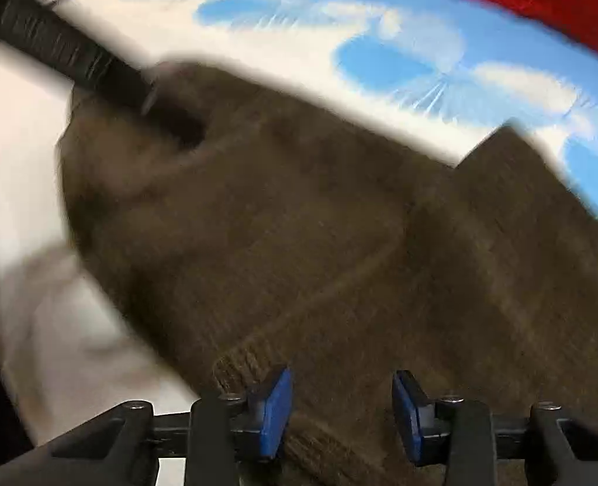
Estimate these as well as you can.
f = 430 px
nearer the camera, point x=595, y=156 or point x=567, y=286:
point x=567, y=286
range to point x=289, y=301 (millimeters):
235
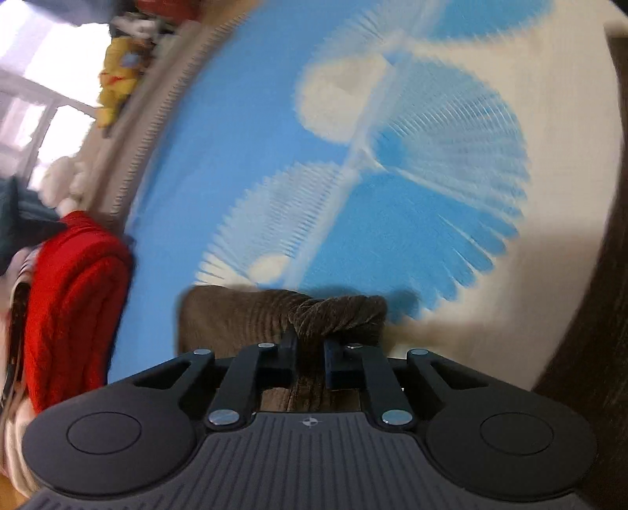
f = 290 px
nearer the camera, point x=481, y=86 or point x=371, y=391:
point x=371, y=391
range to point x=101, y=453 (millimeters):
37
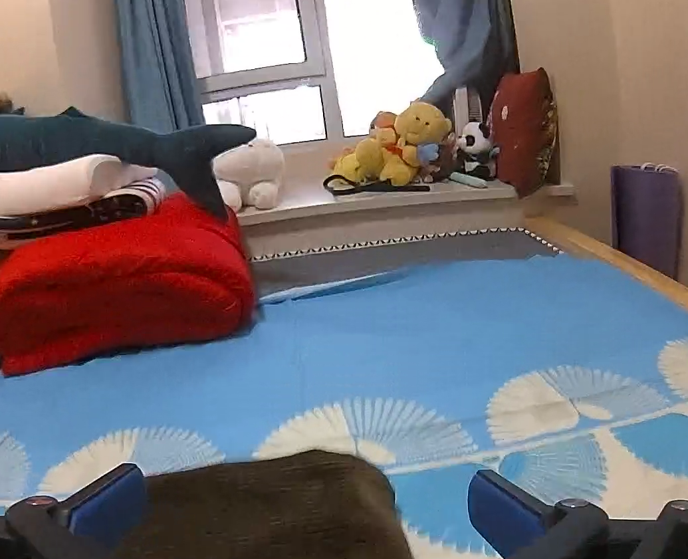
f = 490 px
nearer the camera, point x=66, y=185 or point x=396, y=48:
point x=66, y=185
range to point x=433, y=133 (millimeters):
1583
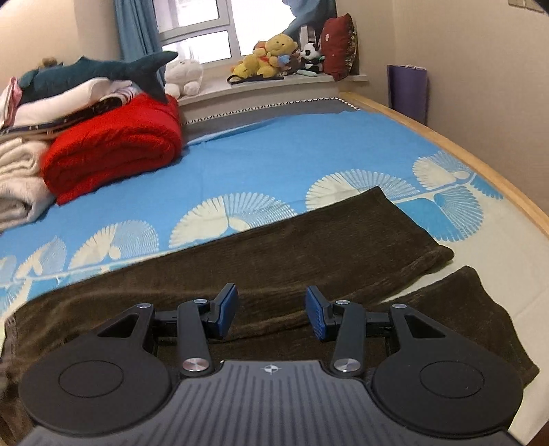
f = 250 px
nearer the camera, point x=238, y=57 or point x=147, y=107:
point x=147, y=107
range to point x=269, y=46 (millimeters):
1232
